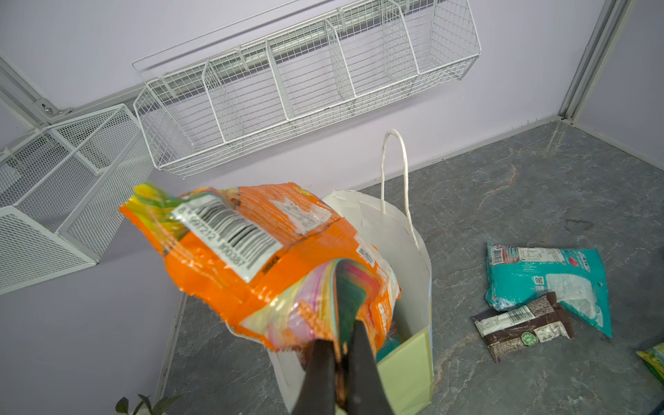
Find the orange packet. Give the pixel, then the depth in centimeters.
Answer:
[251,251], 7.6 centimeters

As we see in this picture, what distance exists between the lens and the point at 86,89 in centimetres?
42.6

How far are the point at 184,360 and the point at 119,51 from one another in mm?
556

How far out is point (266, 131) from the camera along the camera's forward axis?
1.268 feet

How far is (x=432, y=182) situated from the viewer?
0.632 meters

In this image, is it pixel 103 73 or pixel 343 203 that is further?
pixel 103 73

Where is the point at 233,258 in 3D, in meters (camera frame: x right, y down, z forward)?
(-0.032, 0.016, 0.072)

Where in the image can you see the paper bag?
(395, 230)

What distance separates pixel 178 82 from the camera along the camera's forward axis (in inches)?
17.06

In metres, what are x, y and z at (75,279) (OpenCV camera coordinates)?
(-0.468, 0.127, 0.418)

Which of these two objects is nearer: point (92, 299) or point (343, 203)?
point (343, 203)

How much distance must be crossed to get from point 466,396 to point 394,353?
0.917ft

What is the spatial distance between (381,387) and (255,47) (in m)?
0.505

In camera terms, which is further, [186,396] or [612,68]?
[612,68]

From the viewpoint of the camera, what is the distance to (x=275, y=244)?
81 mm

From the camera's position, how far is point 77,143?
44.4cm

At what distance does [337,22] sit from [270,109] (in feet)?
0.685

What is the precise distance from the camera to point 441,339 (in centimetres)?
39.5

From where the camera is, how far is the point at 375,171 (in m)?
0.699
